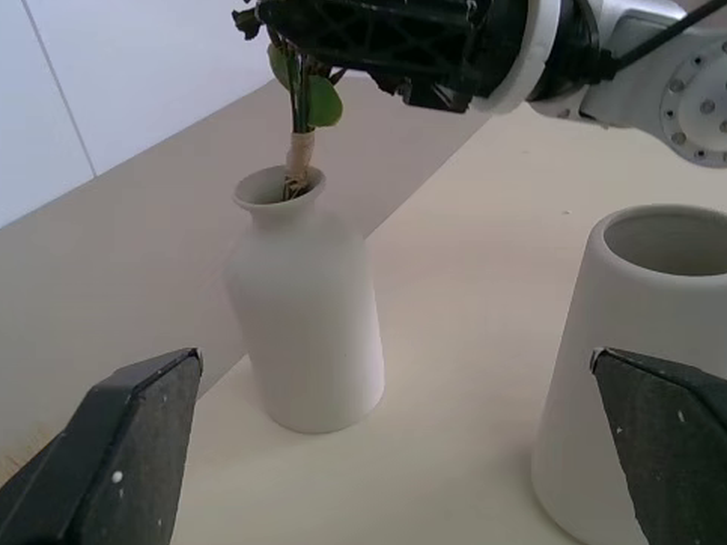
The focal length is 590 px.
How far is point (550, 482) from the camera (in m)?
0.266
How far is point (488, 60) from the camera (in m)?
0.225
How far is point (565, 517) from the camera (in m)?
0.264
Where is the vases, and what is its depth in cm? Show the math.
Pixel: (304, 318)
Opposite edges: (271, 168), (336, 431)
Apparent span = √((336 − 271)² + (431 − 168)²) = 271 px
Physical span ≈ 15.4 cm
Distance = focal length × physical span ÷ apparent span = 590 × 15.4 ÷ 271 = 33.5 cm
